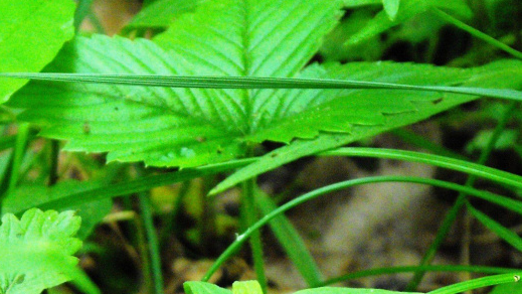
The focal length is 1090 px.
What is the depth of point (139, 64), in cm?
22.9
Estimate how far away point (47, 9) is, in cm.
22.7
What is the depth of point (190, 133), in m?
0.218
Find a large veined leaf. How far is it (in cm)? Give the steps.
Pixel: (190, 53)
Edge pixels: (48, 135), (338, 17)
Apparent size = sqrt((338 - 48)^2 + (135 - 17)^2) = 313 px
Physical size ≈ 6.5 cm
Depth = focal length * physical size / apparent size = 1090 * 6.5 / 313 = 22.6 cm
